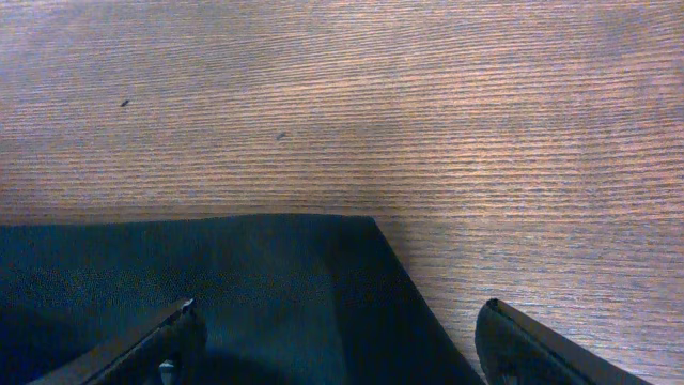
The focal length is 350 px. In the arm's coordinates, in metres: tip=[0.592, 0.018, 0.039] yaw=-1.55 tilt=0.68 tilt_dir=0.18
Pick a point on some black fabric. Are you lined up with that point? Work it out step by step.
Black fabric: at (314, 309)
Where the gripper would land if it went straight down: (350, 307)
Gap right in the image ≈ -0.014 m
Gap up in the image ≈ -0.001 m
Image right, in the arm's axes = (cos(yaw), sin(yaw)) = (cos(-1.55), sin(-1.55)) = (0.021, -1.000)
Image up, in the arm's axes = (-sin(yaw), cos(yaw)) = (1.000, 0.021)
Move = gap right · image right + gap up · image up = -0.014 · (0.021, -1.000) + (-0.001) · (1.000, 0.021) = (-0.001, 0.014) m
Goal = tip + move = (0.592, 0.018) + (-0.001, 0.014) = (0.591, 0.032) m
Distance to move = √((-0.001)² + 0.014²) = 0.014 m
Lined up (within 0.02 m)? 0.014 < 0.02, so yes
